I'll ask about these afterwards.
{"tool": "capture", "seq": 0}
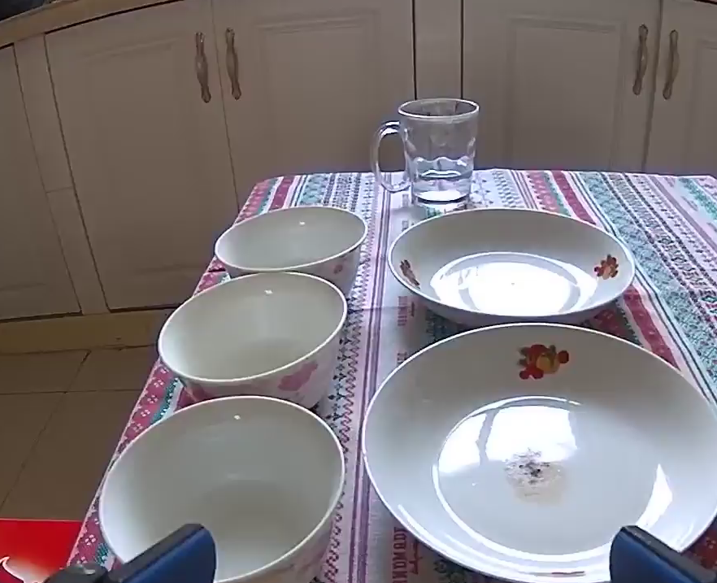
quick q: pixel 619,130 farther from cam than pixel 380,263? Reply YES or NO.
YES
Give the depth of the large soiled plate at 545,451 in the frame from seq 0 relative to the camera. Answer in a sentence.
The photo places the large soiled plate at 545,451 in the frame from seq 0 at a depth of 11.8 in.
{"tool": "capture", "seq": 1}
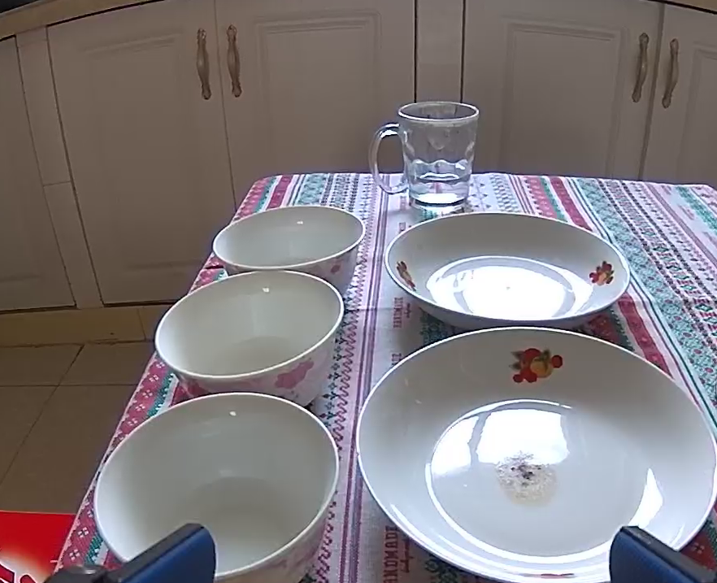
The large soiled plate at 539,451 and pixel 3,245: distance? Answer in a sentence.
The large soiled plate at 539,451 and pixel 3,245 are 55.9 in apart.
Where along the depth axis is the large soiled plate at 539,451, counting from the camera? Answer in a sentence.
The depth of the large soiled plate at 539,451 is 12.0 in.
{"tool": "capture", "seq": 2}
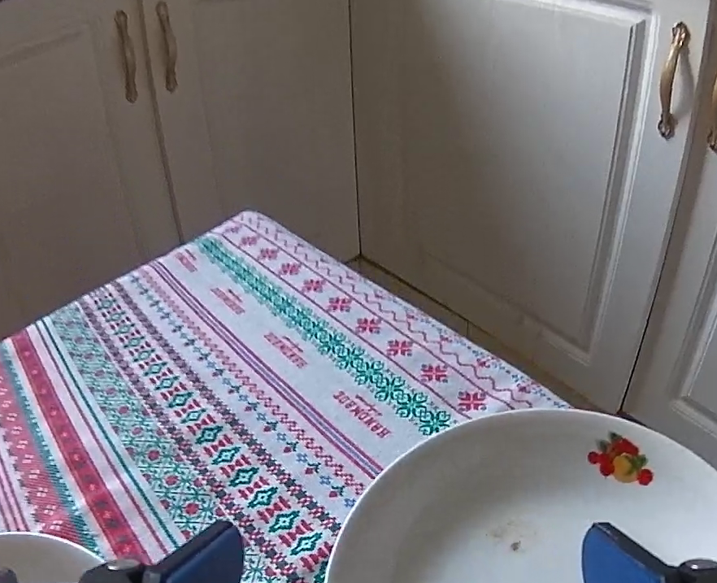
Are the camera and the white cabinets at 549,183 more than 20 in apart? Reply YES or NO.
YES
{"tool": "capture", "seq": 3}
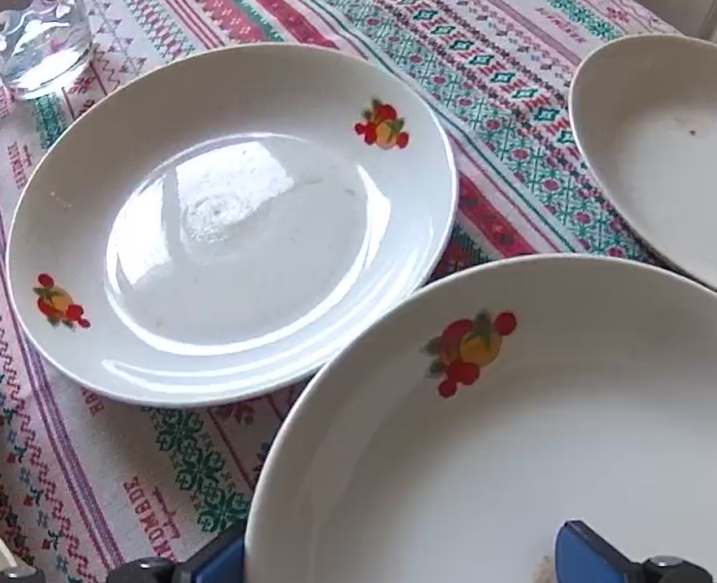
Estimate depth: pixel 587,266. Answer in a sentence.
The camera sees pixel 587,266 at a depth of 6.0 in.
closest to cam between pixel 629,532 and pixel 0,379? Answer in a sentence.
Between pixel 629,532 and pixel 0,379, the one closer to the camera is pixel 629,532.
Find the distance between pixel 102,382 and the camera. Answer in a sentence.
Seen from the camera, pixel 102,382 lies at a depth of 7.3 in.
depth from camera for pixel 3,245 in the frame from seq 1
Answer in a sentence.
Pixel 3,245 in the frame from seq 1 lies at roughly 51.7 in from the camera.
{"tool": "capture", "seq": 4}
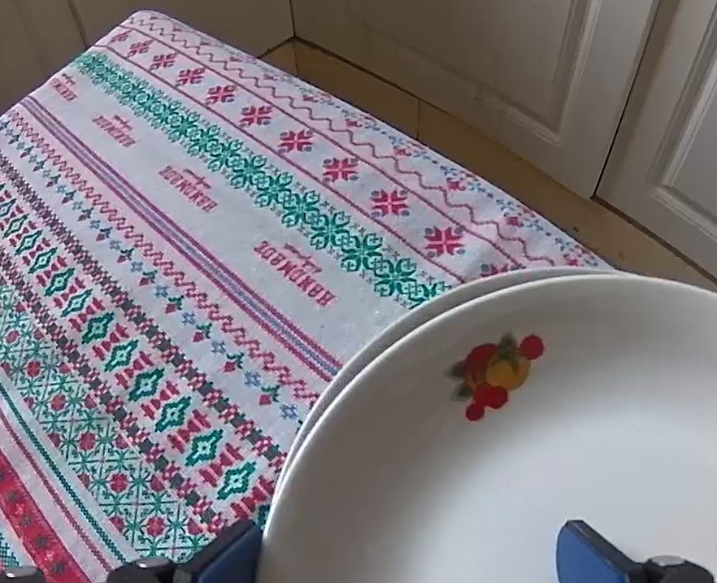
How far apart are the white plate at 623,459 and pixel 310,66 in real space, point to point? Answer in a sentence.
The segment joining the white plate at 623,459 and pixel 310,66 has a length of 43.3 in.
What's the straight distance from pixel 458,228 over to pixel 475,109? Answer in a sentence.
Pixel 458,228 and pixel 475,109 are 28.1 in apart.
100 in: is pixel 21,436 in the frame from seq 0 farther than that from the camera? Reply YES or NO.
NO
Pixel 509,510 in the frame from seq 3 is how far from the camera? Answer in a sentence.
From the look of it, pixel 509,510 in the frame from seq 3 is 5.7 in from the camera.
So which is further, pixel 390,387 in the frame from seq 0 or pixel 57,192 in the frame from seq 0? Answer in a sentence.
Given pixel 390,387 in the frame from seq 0 and pixel 57,192 in the frame from seq 0, the farther one from the lens is pixel 57,192 in the frame from seq 0.
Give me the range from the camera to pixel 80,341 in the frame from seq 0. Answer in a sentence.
In camera coordinates, pixel 80,341 in the frame from seq 0 has a depth of 56.5 in.
